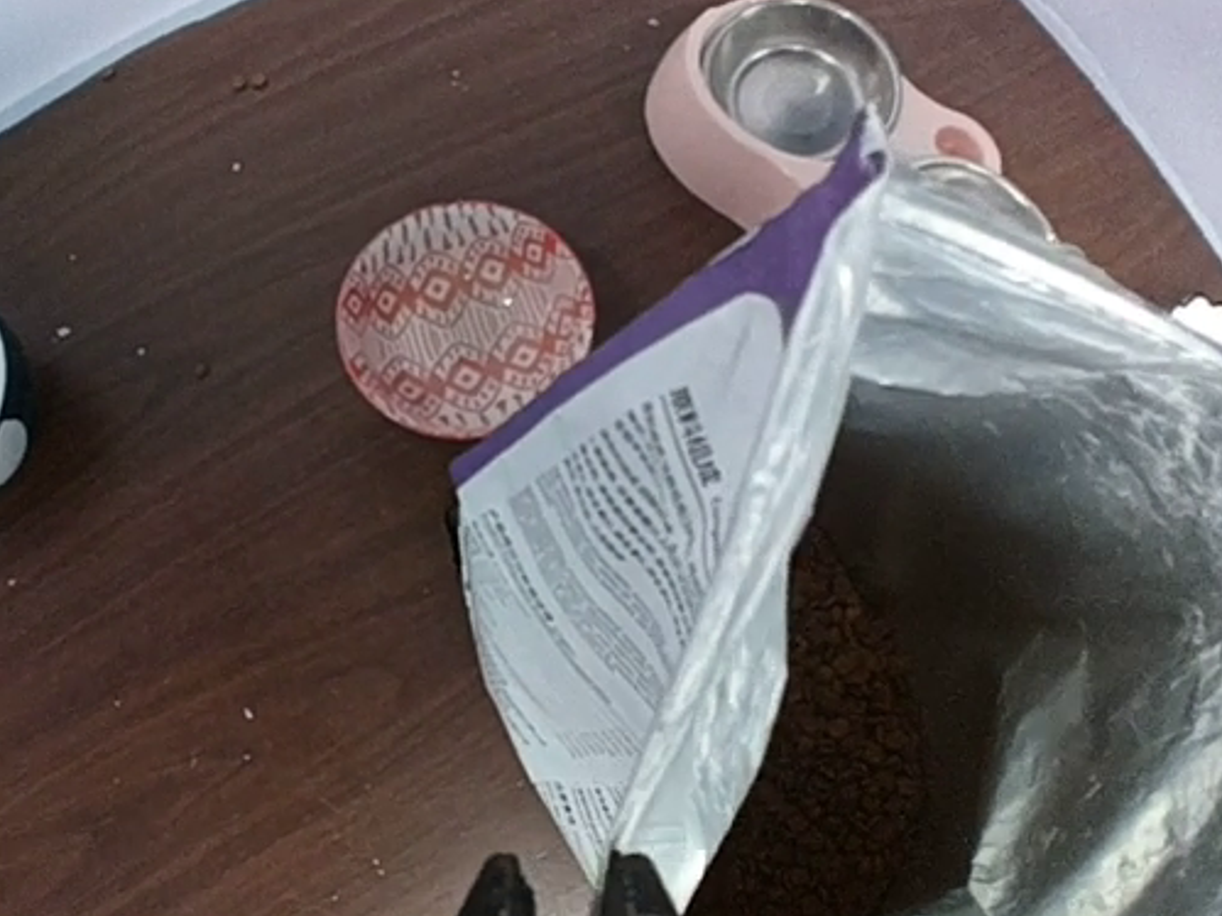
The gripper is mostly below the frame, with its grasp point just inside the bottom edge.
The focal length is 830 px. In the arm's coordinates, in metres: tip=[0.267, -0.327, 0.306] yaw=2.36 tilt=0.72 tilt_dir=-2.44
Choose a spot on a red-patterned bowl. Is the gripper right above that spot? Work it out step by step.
Red-patterned bowl: pixel (464, 309)
Going straight down, the gripper lands at: (518, 751)
Gap right in the image ≈ -0.032 m
Gap up in the image ≈ 0.216 m
Image right, in the arm's axes = (cos(yaw), sin(yaw)) = (cos(2.36), sin(2.36)) = (-0.710, 0.704)
Image up, in the arm's axes = (-sin(yaw), cos(yaw)) = (-0.704, -0.710)
Move = gap right × image right + gap up × image up = -0.032 × (-0.710, 0.704) + 0.216 × (-0.704, -0.710) = (-0.129, -0.176) m
Target = tip + move = (0.267, -0.327) + (-0.129, -0.176) = (0.138, -0.503) m
Length of the move = √((-0.129)² + (-0.176)²) = 0.218 m
Lined up (within 0.02 m)? 0.218 ≥ 0.02, so no
